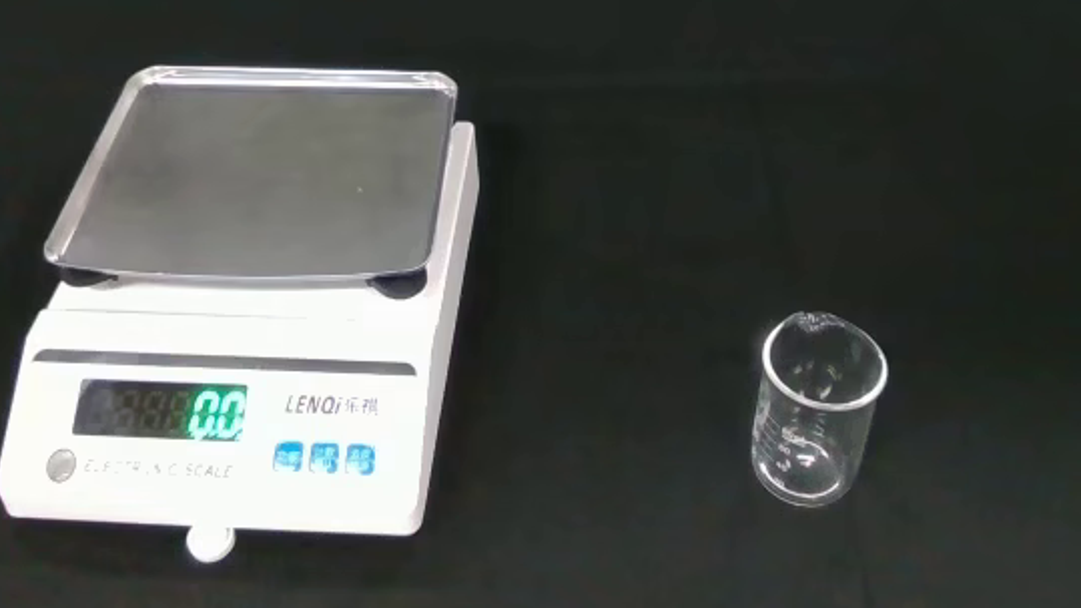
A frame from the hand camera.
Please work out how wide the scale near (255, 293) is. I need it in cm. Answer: About 18.6 cm
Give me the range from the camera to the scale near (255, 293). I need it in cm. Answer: About 57.8 cm
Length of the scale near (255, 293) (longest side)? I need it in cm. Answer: About 26.5 cm
